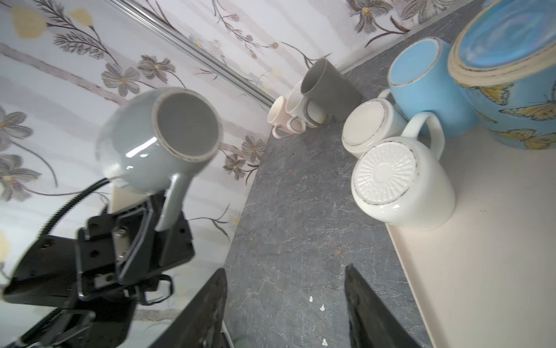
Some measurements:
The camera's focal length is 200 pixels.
Q: Placing a thin print of this photo face up on a lightbox and looking down, which side would the light blue mug at 423,87 appear on: right or left?
[1] right
[2] left
A: [1] right
Q: Say someone nudges the light blue mug at 423,87 straight away from the middle of the picture. Would it slide left or right?
[1] left
[2] right
A: [2] right
Q: To set a sponge in the opposite half of the image from the handle at 415,123, should the robot put it in the left or right half?
[1] right
[2] left
A: [2] left
Q: If this image were displayed normally, would the part of the tray at 479,266 show up on the right or left half?
[1] right
[2] left
A: [1] right
